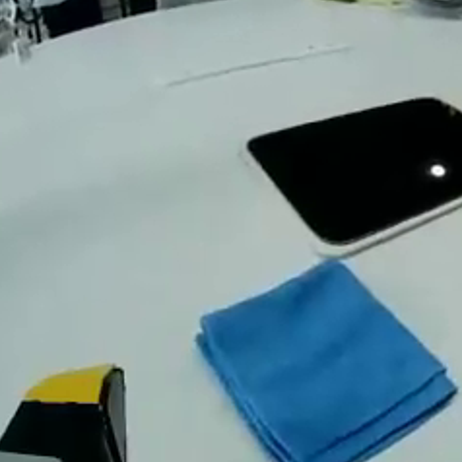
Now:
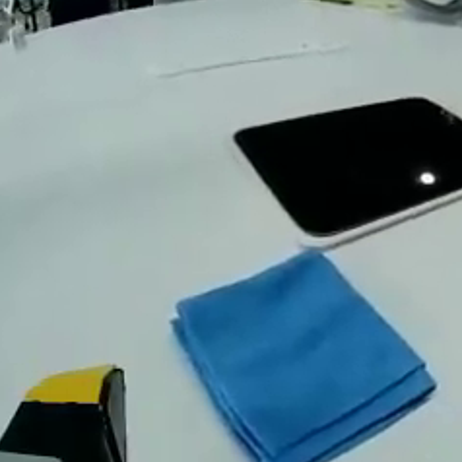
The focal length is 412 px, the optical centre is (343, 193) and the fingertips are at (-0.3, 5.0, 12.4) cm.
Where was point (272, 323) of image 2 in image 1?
[295, 335]
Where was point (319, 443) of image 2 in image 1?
[345, 450]
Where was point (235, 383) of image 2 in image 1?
[262, 396]
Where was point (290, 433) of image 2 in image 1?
[316, 442]
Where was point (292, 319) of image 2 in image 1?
[313, 330]
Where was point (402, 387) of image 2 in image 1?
[424, 393]
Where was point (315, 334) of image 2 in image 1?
[337, 345]
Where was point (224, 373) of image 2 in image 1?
[251, 387]
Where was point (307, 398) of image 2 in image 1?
[331, 408]
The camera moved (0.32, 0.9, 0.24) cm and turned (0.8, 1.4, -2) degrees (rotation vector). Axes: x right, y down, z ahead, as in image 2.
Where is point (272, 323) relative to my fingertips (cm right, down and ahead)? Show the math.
In image 1: (295, 335)
Lens distortion: small
Corrected for the turn = (295, 335) rotated by (-0.8, -1.4, 2) degrees = (279, 340)
Shift in y = 340 - 323 = 17 px
Pixels from centre = 340 - 193 = 147 px
Depth = (focal length × move down - pixels from centre × move ahead) / shift = (412 × 0.9 - 147 × 0.24) / 17 = (370.8 - 35.28) / 17 = 335.52 / 17 = 19.7 cm
Right of the camera ≈ -3.6 cm
Down from the camera ≈ 6.6 cm
From the fingertips = (right, down, depth) - fingertips = (-3.6, 6.6, 19.7) - (-0.3, 5.0, 12.4) = (-3.3, 1.6, 7.3) cm
Would the fingertips close on that exact spot? no
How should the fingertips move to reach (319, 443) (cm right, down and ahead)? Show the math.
In image 1: (345, 450)
Lens distortion: too large to triangulate
Depth ≈ 15.0 cm
Right of the camera ≈ -1.0 cm
Down from the camera ≈ 10.5 cm
From the fingertips = (right, down, depth) - fingertips = (-1.0, 10.5, 15.0) - (-0.3, 5.0, 12.4) = (-0.7, 5.5, 2.6) cm
Would the fingertips close on that exact spot? no
